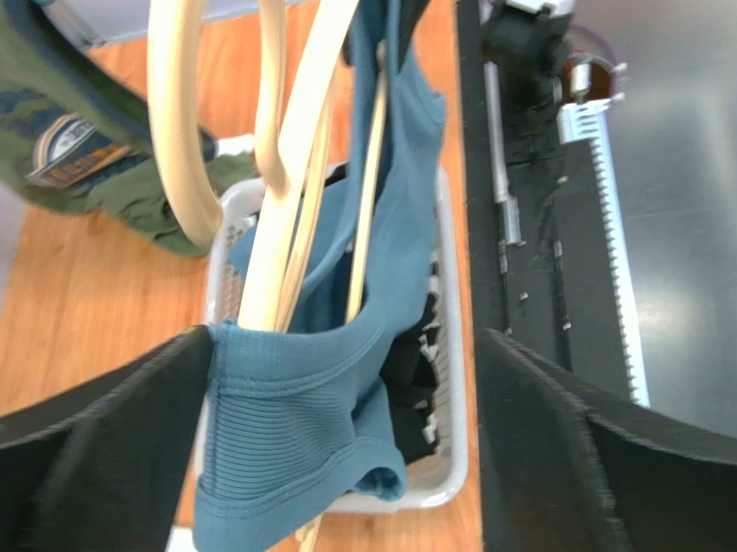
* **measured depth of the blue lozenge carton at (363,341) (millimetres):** not found
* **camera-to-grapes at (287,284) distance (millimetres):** no grapes visible
* **basket (x, y):** (447,461)
